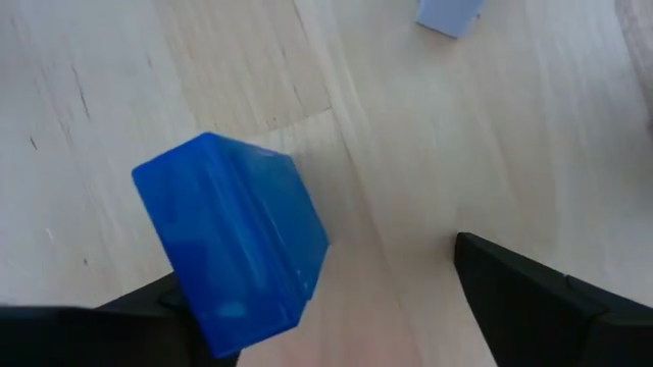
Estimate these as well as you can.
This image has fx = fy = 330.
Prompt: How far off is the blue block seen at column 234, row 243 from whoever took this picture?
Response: approx. 57 mm

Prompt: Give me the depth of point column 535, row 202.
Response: approx. 105 mm

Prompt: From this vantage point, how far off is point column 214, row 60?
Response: approx. 112 mm

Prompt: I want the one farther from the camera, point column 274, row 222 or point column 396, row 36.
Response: point column 396, row 36

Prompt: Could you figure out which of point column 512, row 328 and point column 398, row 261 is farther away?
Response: point column 398, row 261

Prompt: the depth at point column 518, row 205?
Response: approx. 106 mm

